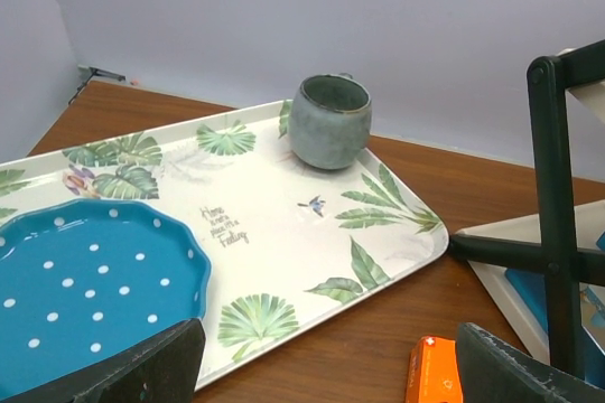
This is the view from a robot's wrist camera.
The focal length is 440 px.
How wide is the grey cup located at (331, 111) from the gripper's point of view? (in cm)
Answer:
approx. 9.0 centimeters
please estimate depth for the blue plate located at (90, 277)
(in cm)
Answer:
approx. 36.5 centimeters
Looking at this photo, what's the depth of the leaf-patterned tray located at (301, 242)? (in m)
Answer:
approx. 0.449 meters
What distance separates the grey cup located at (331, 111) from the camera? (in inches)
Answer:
approx. 18.0 inches
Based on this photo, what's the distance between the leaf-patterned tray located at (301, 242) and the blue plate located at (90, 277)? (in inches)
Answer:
approx. 7.6 inches
